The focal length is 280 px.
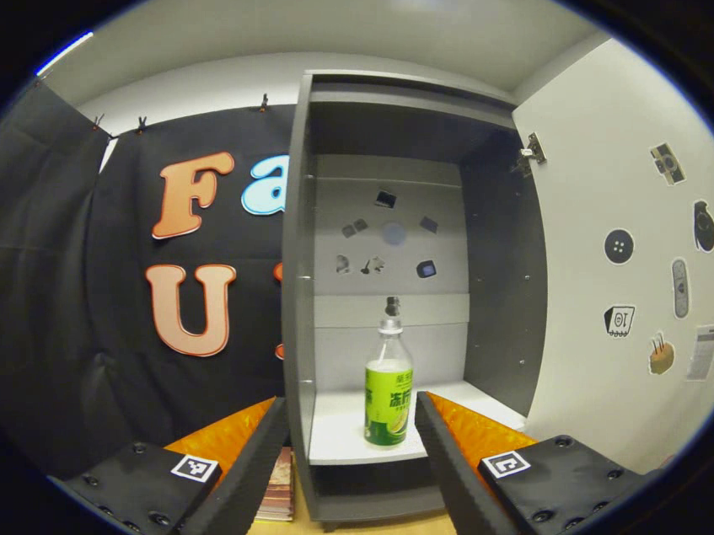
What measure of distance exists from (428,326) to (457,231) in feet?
0.89

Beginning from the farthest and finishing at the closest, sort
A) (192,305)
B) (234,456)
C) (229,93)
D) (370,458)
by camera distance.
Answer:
(229,93)
(192,305)
(370,458)
(234,456)

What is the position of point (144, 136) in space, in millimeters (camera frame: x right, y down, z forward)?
(-878, -642, 729)

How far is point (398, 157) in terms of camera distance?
0.62m

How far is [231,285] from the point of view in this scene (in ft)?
2.36

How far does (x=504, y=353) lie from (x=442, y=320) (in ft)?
0.58

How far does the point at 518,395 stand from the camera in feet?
1.20

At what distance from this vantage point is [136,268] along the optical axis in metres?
0.69

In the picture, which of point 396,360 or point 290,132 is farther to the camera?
point 290,132

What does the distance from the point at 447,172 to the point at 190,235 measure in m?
0.78

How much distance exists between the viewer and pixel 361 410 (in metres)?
0.43

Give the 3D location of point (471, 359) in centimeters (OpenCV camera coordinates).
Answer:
(26.8, 23.9, 55.2)

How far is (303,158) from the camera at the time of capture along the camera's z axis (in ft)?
1.03

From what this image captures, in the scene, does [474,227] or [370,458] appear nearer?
[370,458]

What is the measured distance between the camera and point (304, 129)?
30.1 centimetres

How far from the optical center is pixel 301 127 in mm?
300

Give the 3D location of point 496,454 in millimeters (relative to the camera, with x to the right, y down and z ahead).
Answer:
(55, 81, 69)

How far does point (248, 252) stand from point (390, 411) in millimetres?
622

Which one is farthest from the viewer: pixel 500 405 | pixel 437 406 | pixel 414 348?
pixel 414 348

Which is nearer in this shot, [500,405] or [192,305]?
[500,405]

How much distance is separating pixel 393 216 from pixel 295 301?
1.340 ft

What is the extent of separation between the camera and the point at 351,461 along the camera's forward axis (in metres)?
0.27

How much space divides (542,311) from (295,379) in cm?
37.6
